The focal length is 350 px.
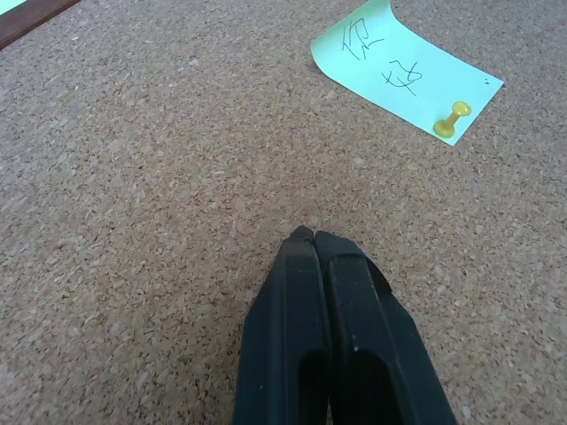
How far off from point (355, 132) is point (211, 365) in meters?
0.094

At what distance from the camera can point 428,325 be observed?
0.095m

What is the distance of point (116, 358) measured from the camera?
89mm

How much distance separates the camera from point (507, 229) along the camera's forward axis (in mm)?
112

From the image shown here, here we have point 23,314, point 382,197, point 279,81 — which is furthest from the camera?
point 279,81

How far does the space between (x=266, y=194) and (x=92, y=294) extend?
0.059 metres

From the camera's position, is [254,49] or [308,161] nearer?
[308,161]

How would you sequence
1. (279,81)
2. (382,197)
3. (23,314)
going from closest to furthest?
1. (23,314)
2. (382,197)
3. (279,81)

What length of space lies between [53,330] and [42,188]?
4.9cm

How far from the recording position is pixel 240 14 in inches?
6.73

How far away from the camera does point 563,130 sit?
0.448 ft

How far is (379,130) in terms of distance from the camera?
0.133 meters

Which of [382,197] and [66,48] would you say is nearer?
[382,197]

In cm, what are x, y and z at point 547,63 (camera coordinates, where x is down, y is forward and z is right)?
(-7.0, 15.9, 12.2)

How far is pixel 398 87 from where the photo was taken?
0.479 ft

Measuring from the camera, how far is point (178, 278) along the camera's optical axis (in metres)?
0.100

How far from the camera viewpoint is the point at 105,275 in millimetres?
100

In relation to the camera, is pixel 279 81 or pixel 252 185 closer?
pixel 252 185

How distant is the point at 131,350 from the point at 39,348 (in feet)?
0.078

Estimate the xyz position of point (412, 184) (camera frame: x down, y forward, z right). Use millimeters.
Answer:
(-11, 120, 44)

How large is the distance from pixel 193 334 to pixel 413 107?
11.7cm

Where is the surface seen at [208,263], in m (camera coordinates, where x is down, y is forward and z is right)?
(0.014, 0.103, -0.022)

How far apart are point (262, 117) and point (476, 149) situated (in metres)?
0.081
